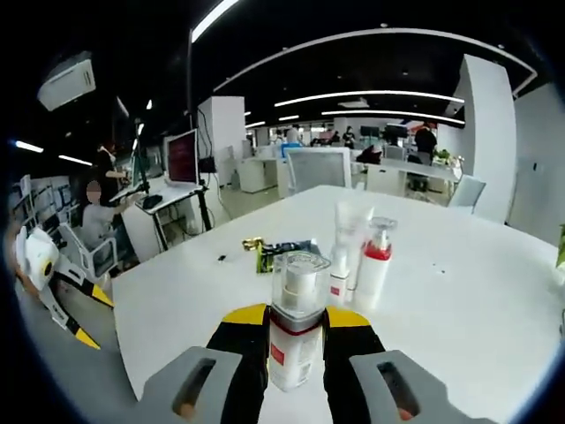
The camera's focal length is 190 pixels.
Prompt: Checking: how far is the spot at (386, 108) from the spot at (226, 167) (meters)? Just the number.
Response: 5.144

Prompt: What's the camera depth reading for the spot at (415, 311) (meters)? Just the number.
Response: 0.257

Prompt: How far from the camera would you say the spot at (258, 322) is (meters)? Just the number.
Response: 0.081

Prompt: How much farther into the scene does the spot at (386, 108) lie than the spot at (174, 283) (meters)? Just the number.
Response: 4.224

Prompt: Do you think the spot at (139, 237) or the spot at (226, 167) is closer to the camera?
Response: spot at (139, 237)

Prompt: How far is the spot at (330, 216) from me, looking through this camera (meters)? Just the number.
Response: 0.674

